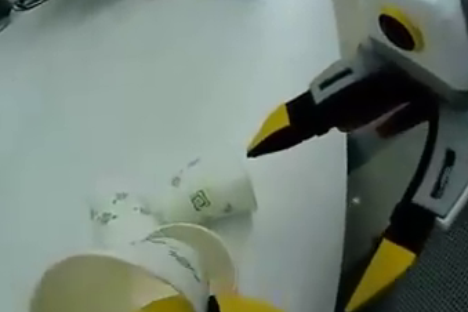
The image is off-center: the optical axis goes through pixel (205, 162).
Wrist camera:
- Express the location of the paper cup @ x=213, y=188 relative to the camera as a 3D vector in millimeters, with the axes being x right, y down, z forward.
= [9, 28, 259]
